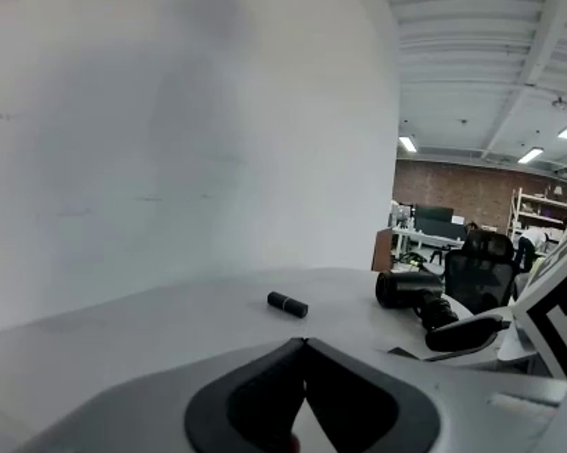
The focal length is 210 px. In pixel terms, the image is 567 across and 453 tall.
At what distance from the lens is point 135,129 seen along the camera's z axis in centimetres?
30.3

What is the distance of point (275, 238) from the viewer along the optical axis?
606 millimetres

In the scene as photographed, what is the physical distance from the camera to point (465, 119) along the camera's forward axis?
2.626 meters

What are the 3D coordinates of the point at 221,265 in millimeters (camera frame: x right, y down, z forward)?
(-147, 90, 477)

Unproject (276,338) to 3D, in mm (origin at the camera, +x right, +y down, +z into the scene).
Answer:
(-12, 158, 271)

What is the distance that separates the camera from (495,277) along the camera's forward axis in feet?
3.114

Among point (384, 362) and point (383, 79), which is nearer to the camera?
point (384, 362)

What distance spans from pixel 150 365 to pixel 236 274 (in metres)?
0.313

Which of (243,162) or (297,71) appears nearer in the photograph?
(243,162)

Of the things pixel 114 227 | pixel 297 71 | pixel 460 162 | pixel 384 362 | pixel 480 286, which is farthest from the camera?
pixel 460 162

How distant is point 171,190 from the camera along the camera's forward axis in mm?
372

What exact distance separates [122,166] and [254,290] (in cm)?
33.0

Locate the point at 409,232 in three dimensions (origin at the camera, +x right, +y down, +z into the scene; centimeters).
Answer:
(201.3, 7.1, 298.9)

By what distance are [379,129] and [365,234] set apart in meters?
0.652

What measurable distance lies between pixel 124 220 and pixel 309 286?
1.256 feet

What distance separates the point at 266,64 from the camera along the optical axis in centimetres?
47.2

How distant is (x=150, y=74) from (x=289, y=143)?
0.386 metres

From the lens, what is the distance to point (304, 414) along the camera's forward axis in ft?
0.514

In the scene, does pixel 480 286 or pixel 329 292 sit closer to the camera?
pixel 329 292

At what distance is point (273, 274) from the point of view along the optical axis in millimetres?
495

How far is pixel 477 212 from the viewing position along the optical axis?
379.7cm

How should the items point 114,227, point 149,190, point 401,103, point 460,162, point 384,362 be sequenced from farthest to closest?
point 460,162 → point 401,103 → point 149,190 → point 114,227 → point 384,362

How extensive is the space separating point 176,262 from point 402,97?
3590 mm
